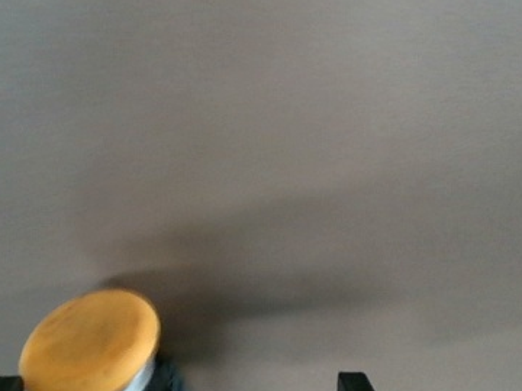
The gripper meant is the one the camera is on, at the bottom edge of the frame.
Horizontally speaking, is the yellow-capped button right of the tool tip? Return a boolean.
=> False
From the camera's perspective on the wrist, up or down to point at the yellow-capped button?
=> Up
